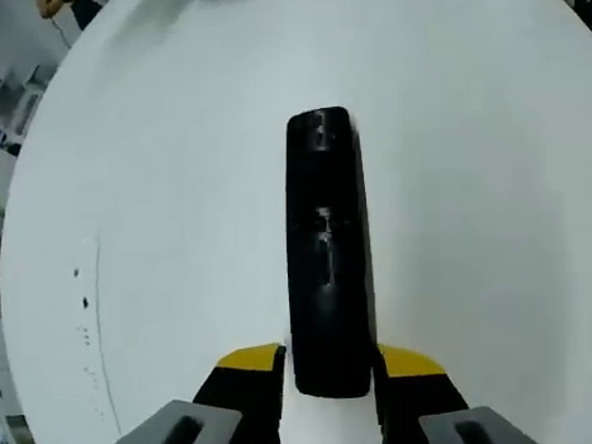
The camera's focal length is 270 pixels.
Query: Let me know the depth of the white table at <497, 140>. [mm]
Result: Approximately 130 mm
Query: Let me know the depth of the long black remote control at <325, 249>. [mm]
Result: Approximately 121 mm
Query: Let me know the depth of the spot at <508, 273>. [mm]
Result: Approximately 114 mm
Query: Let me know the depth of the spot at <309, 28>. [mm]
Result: Approximately 187 mm
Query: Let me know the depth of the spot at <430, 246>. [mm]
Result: Approximately 130 mm
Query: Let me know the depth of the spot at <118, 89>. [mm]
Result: Approximately 248 mm
